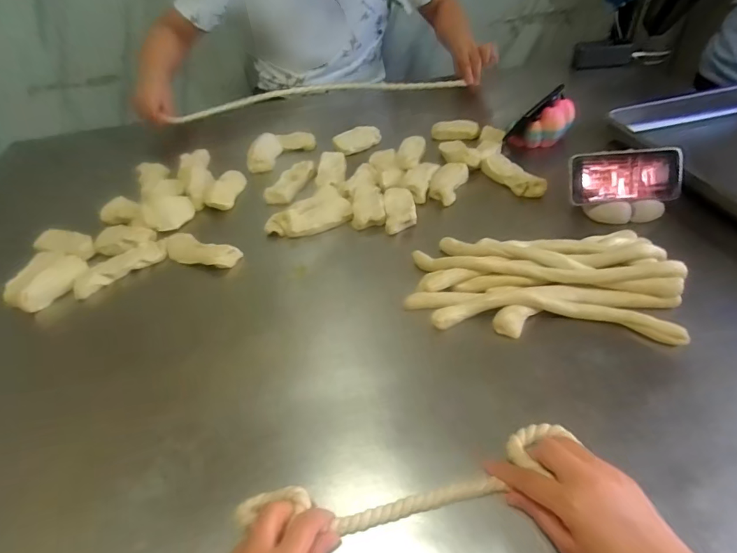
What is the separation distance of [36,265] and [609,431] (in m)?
0.79

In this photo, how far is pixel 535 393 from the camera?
1.539 feet

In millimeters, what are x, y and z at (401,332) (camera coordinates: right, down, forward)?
(41, 70, 558)

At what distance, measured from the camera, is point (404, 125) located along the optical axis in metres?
1.37

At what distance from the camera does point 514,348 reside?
513mm

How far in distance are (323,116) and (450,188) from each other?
0.75 m

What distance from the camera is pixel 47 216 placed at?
1.26m

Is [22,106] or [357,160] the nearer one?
[357,160]

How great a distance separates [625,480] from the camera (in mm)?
350

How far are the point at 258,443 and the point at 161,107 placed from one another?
0.83m

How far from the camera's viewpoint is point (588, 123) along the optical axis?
1223 millimetres

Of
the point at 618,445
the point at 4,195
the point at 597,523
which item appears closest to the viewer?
the point at 597,523

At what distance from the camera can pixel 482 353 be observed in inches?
20.44

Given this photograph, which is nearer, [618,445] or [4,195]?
[618,445]

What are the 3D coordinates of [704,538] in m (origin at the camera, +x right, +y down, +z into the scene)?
(0.271, 0.211, 0.361)

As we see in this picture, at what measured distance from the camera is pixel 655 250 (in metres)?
0.54

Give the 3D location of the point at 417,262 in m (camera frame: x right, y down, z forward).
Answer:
(0.068, -0.020, 0.622)

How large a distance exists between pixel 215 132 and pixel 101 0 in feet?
2.17

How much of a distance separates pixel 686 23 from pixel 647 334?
1.64 metres

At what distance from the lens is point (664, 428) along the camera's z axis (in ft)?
1.39

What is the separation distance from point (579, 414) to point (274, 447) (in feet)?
1.01

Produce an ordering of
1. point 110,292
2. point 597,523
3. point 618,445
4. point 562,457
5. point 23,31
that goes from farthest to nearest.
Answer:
1. point 23,31
2. point 110,292
3. point 618,445
4. point 562,457
5. point 597,523

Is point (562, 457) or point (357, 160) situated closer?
point (562, 457)
